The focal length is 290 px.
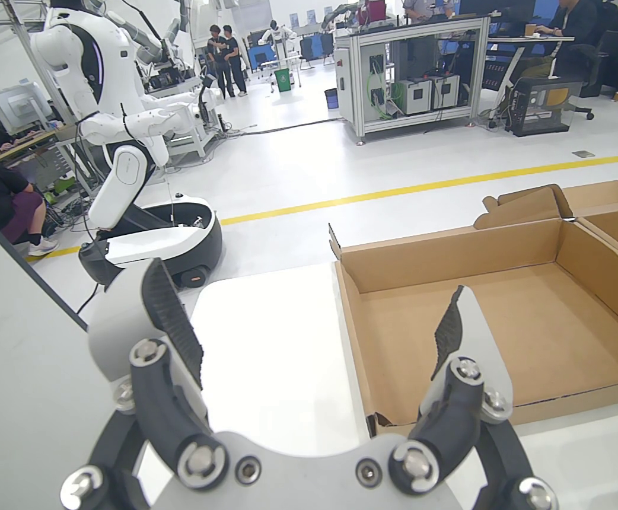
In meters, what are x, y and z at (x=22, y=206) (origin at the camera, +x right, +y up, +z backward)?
(-2.205, 0.385, -2.071)

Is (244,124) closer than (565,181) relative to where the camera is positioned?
No

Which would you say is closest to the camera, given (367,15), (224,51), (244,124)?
(367,15)

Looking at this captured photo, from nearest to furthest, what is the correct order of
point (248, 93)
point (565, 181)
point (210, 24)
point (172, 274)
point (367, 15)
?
point (172, 274) → point (565, 181) → point (367, 15) → point (210, 24) → point (248, 93)

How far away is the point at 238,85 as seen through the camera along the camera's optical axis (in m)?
5.968

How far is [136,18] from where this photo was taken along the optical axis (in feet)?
11.138

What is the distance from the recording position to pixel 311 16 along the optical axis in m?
5.135

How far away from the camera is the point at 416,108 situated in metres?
2.888

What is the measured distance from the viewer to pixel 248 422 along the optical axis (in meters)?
0.296

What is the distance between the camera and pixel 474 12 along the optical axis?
8.731 ft

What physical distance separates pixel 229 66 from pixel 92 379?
261.70 inches

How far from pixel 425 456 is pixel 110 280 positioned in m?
1.709

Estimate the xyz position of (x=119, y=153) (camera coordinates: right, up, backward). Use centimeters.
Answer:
(-85.4, 45.7, -127.0)

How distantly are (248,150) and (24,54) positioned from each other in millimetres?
3350

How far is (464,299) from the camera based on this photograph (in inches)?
4.19

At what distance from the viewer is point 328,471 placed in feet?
0.188

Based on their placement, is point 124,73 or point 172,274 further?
point 172,274

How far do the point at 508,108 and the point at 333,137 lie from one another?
172.0 cm

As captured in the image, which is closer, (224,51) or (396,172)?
(396,172)

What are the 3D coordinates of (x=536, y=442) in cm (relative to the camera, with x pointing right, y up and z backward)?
(20.3, -16.5, -22.8)

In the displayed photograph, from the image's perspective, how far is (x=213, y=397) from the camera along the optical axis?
1.066 feet

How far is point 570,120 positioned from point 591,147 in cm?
47.0

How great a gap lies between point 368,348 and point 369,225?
159.2cm
